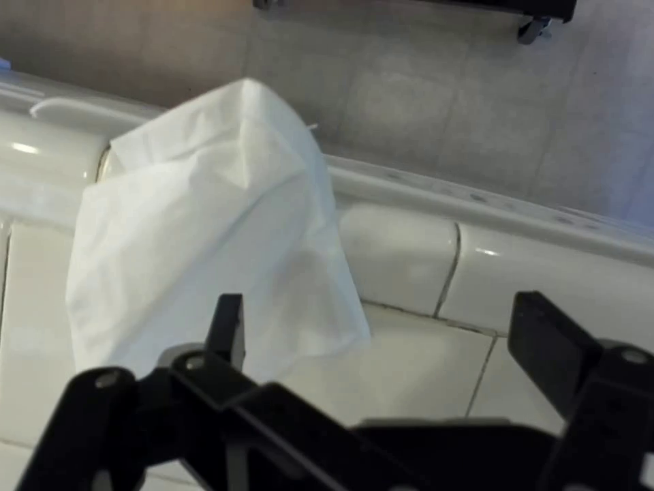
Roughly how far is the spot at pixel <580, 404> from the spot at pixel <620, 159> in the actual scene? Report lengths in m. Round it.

Around 1.20 m.

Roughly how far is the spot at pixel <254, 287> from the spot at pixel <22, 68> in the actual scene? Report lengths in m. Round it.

Around 1.15 m.

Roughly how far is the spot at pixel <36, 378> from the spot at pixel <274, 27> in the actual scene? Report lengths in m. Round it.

Around 0.97 m.

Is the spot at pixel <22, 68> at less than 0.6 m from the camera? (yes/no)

No.

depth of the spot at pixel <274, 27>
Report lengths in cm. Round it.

Around 104 cm.

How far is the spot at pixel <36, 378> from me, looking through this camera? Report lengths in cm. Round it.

Around 23 cm.

